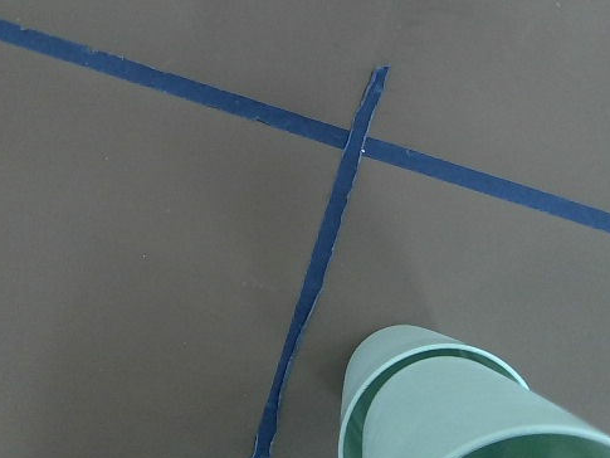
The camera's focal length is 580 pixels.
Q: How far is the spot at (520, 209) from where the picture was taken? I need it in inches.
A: 11.3
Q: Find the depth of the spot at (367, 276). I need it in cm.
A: 28.7
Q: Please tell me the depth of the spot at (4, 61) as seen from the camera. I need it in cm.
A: 28.0
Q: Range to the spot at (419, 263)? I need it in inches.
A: 11.3
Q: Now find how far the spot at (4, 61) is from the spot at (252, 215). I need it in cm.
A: 13.7
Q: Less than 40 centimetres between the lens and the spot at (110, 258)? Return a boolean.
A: True
